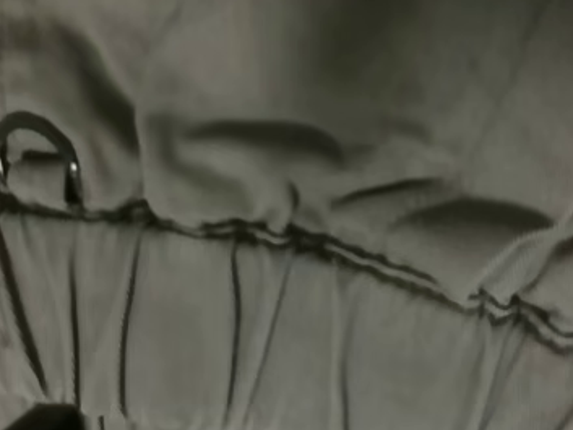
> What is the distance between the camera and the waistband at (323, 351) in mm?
Approx. 180 mm.
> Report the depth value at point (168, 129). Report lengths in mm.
Approx. 182 mm.
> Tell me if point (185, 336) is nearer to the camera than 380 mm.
Yes.
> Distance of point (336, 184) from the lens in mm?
Approx. 173 mm.
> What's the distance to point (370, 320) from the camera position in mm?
Approx. 175 mm.
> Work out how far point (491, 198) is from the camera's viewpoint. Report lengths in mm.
Approx. 159 mm.
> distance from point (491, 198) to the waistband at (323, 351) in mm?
Approx. 44 mm.
